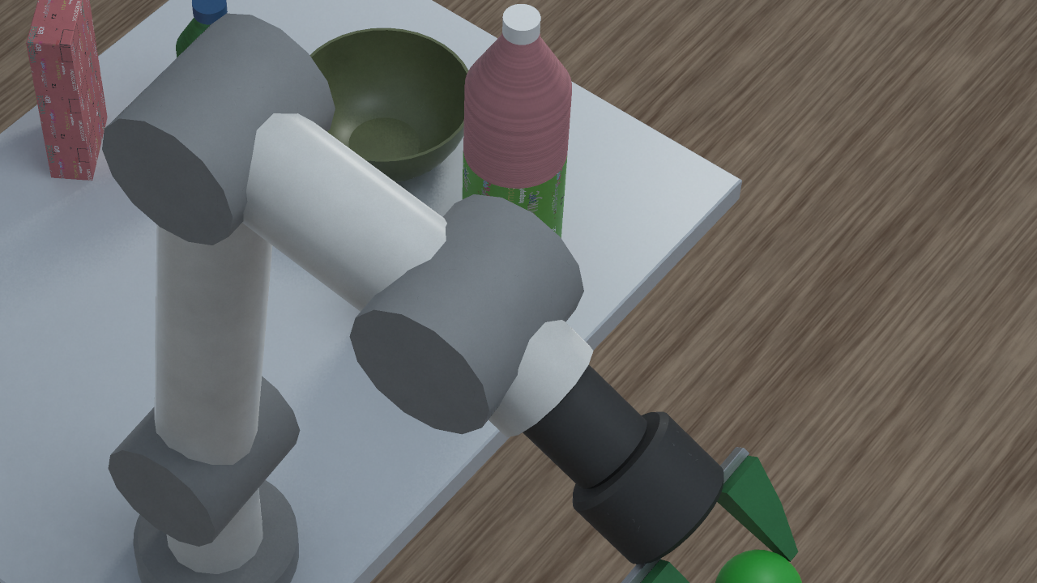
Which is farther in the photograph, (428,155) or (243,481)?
(428,155)

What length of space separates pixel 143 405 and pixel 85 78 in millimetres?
306

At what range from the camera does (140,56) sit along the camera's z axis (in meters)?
2.248

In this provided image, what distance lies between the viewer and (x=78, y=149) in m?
2.115

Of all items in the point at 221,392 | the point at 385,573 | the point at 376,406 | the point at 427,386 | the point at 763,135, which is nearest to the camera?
the point at 427,386

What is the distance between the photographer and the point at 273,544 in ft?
6.144

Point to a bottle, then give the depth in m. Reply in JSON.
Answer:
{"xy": [518, 121], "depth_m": 1.893}

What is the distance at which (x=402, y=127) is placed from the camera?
2.197m

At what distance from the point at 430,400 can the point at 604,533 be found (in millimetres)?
139

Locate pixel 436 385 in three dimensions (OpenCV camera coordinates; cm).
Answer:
(-4.9, 5.6, 140.0)

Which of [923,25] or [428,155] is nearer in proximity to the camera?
[428,155]

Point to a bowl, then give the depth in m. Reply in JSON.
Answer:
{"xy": [394, 98], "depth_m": 2.209}

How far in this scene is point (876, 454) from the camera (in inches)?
108.73

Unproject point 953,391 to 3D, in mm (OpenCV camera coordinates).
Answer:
(521, 120, 2823)

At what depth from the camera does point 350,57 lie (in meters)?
2.190

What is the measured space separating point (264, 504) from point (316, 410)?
0.128 m

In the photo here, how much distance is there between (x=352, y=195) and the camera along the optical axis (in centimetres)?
141.4

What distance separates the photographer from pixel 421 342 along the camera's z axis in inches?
54.17

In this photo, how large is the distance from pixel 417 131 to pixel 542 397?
0.822 m
